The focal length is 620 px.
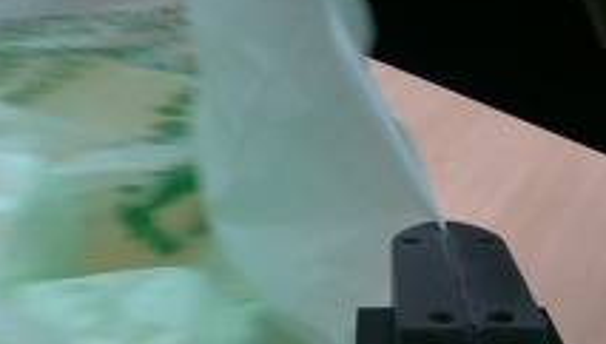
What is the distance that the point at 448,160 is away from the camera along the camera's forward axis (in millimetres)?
495

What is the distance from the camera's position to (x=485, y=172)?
0.49 m

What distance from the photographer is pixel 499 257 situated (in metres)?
0.10

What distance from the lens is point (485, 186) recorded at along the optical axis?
1.544 ft

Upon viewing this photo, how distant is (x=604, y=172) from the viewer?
1.675 feet

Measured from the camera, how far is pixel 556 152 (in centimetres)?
52.8

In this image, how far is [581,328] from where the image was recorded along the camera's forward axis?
35.6cm

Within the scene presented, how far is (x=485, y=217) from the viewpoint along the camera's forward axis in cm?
43.8

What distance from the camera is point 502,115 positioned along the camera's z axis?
57.2 centimetres
